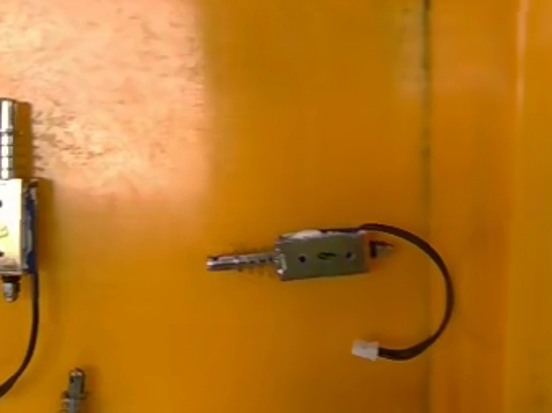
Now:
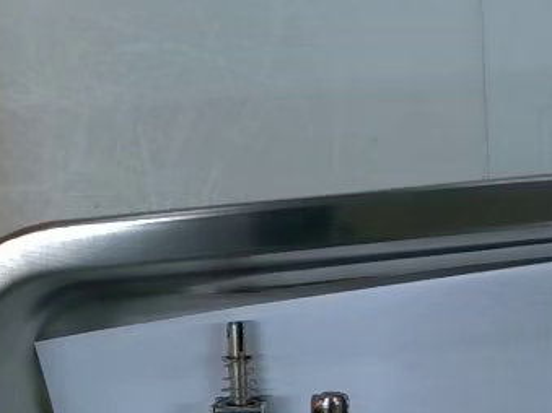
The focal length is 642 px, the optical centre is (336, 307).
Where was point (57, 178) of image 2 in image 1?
out of view
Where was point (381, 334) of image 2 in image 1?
out of view
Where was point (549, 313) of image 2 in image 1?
out of view
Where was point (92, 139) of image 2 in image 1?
out of view
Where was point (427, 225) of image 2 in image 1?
out of view
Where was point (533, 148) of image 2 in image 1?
out of view
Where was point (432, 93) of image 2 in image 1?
out of view
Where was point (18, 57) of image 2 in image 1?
out of view
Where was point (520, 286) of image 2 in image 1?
out of view
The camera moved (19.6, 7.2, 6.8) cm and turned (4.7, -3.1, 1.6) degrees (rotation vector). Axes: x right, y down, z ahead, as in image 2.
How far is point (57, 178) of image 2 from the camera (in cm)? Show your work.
In image 1: out of view, so can't triangulate
Estimated depth ≈ 17.2 cm
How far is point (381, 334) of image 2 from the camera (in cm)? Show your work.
In image 1: out of view, so can't triangulate
Estimated depth ≈ 18.4 cm
